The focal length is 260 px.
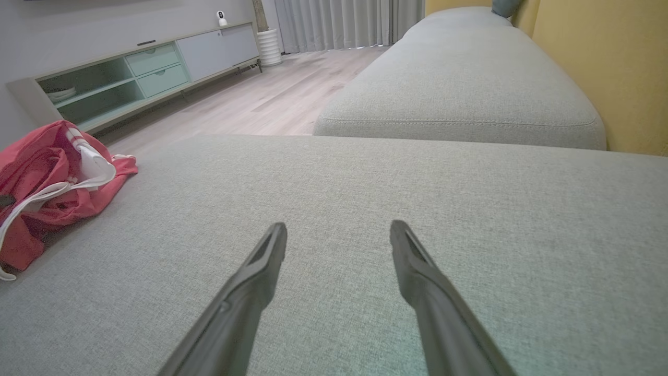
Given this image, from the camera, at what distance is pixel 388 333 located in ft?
0.48

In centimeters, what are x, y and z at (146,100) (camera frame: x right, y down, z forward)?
(-139.7, -81.1, 187.6)

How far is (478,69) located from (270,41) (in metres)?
3.13

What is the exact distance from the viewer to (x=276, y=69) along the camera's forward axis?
9.679ft

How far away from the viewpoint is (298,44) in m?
3.67

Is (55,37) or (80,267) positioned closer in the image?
(80,267)

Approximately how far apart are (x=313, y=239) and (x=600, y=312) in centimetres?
18.4

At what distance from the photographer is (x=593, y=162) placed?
25.1 centimetres

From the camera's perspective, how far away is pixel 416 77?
0.59 metres

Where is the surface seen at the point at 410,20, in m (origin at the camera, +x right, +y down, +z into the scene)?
(0.917, -2.257, 3.020)

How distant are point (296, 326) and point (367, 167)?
19.0cm

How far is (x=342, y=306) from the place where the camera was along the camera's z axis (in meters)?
0.16

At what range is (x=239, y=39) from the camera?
2.55 metres

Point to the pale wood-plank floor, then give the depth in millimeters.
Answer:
(271, 98), 2022 millimeters

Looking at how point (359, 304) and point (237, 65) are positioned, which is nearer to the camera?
point (359, 304)

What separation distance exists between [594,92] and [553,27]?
50.9cm

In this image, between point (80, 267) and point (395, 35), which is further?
point (395, 35)

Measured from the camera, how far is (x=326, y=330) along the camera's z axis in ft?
0.50

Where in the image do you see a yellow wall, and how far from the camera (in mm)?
(600,63), 486 mm
